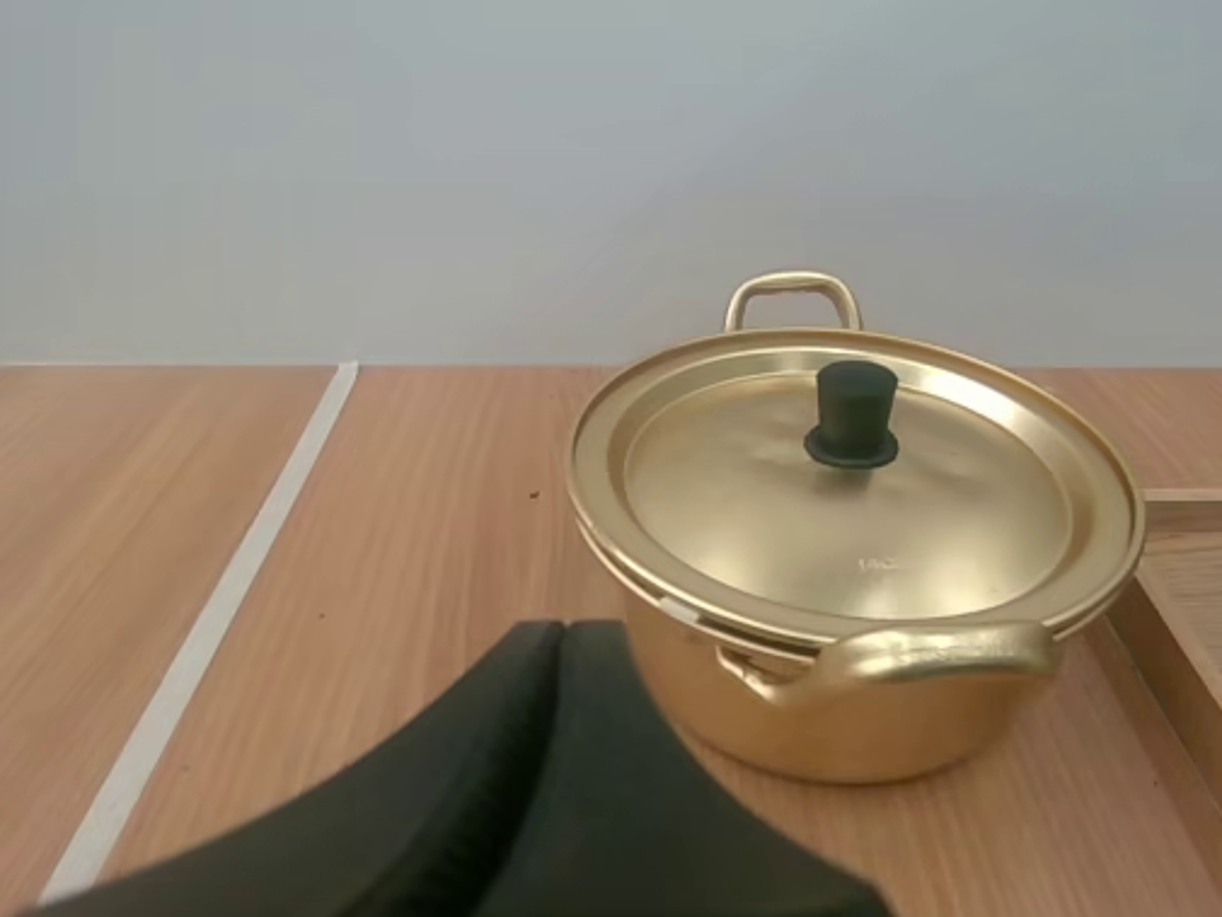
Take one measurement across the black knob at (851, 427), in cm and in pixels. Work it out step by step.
Physical span ≈ 3.2 cm
Opposite edges: (851, 359), (851, 468)
Span in pixels = 468 - 359 = 109 px
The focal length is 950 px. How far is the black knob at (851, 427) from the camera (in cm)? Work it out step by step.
Distance from the camera = focal length · physical span / span in pixels = 950 · 3.2 / 109 = 27.9 cm
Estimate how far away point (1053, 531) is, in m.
0.265
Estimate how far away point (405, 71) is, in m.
0.410
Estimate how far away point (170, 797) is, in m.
0.262
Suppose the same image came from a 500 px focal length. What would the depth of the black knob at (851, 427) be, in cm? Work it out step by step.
Distance from the camera = focal length · physical span / span in pixels = 500 · 3.2 / 109 = 14.7 cm
